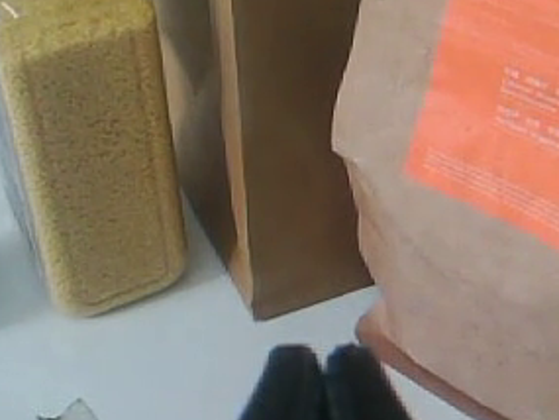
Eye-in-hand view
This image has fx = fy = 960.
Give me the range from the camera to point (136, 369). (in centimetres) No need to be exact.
35 centimetres.
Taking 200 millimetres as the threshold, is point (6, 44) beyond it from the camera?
yes
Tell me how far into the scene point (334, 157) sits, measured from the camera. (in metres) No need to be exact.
Around 0.34 metres.
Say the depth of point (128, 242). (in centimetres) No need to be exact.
36 centimetres or so.
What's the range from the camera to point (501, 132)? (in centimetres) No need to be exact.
Depth: 26 centimetres.
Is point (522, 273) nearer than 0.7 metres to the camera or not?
yes
